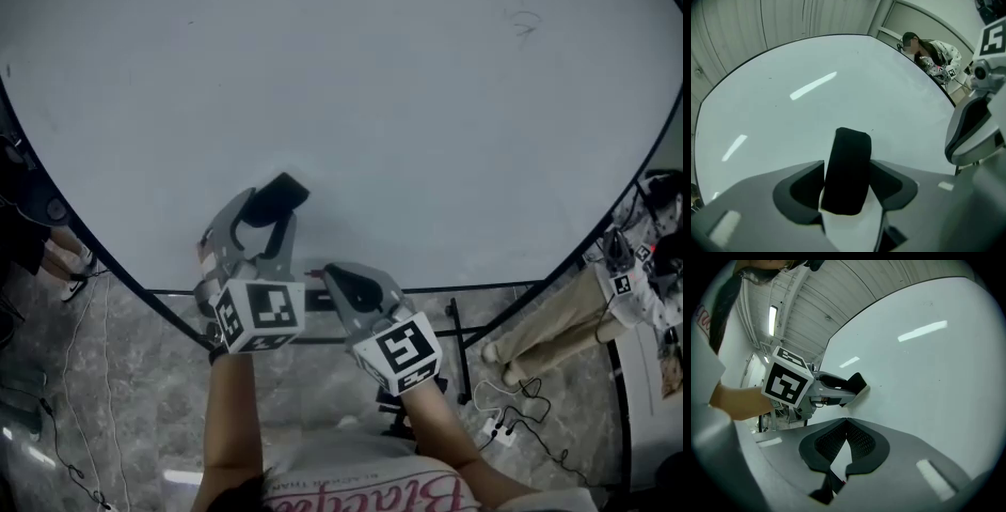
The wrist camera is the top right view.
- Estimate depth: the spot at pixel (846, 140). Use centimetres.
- around 10.4 centimetres
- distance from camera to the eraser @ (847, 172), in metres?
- around 0.094 metres
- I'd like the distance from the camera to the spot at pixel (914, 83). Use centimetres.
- around 25.8 centimetres
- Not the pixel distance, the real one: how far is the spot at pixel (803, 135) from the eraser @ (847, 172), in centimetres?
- around 8.6 centimetres
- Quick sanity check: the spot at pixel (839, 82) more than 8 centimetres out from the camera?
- yes
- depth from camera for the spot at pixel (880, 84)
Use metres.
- around 0.204 metres
